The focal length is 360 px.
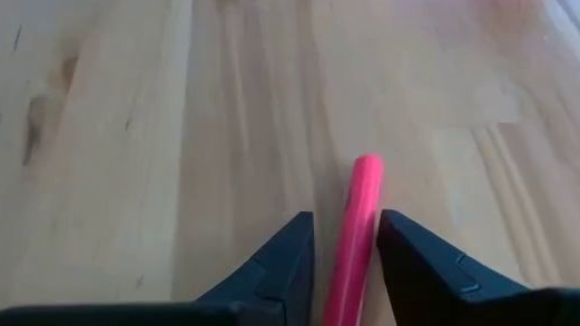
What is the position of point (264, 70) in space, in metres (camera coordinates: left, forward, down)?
(0.010, 0.146, -0.037)

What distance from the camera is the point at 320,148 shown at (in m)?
0.127

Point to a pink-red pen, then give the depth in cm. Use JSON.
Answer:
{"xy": [352, 229], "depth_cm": 10.4}

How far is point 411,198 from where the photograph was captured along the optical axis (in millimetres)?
116

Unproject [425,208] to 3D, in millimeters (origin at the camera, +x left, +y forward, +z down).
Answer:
(-44, 114, 15)

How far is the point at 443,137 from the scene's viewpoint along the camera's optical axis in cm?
12.8

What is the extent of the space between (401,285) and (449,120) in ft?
0.243

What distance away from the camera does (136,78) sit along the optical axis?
144 mm

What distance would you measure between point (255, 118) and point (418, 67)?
7.0 cm

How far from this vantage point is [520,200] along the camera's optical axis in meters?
0.115

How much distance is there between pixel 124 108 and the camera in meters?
0.137

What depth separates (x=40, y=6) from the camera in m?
0.167

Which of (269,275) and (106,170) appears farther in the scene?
(106,170)

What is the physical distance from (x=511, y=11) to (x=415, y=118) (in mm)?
86

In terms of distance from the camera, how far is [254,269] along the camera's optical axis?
0.229 ft

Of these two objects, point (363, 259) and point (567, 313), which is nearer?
point (567, 313)

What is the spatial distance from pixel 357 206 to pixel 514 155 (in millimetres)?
64

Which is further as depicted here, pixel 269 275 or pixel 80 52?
pixel 80 52
